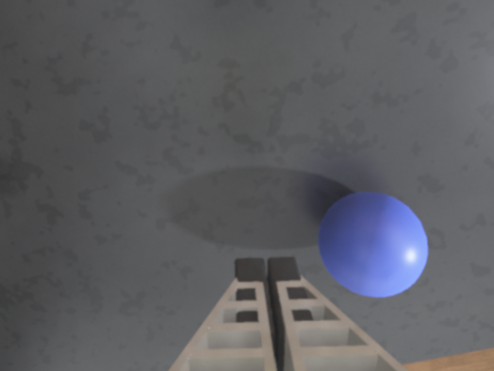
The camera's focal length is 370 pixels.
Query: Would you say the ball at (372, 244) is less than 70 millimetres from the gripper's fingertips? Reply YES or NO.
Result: YES.
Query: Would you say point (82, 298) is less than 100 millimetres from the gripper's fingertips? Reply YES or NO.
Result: NO.
